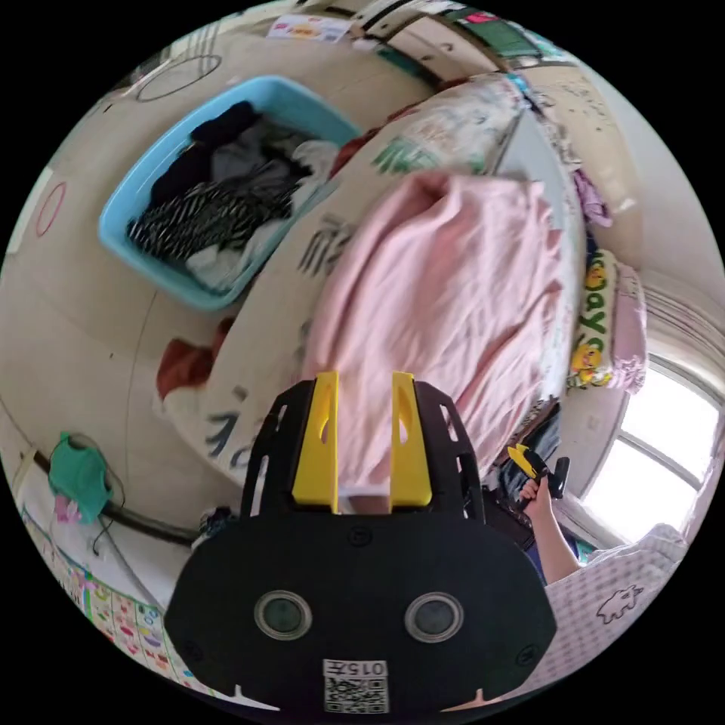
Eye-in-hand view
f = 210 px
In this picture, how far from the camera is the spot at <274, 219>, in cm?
37.8
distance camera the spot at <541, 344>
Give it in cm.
53.4
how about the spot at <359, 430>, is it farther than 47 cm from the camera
no
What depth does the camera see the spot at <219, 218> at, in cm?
32.4
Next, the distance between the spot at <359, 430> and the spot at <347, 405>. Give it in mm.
39
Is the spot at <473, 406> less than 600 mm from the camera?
yes
